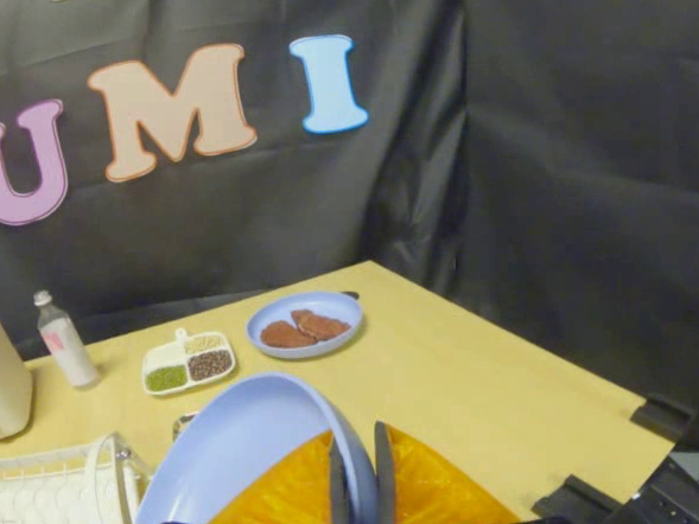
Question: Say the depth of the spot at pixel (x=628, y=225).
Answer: 28.8 inches

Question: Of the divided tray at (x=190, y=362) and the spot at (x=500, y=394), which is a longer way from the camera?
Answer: the divided tray

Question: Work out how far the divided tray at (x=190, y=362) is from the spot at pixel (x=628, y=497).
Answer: 25.7 inches

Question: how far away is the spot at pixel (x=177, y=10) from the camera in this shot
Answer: 27.2 inches

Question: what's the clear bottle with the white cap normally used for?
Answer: Holding liquids

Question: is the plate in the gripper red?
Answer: No, the plate in the gripper is light blue.

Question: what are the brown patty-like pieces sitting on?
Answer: They're on a light blue plate on the table.

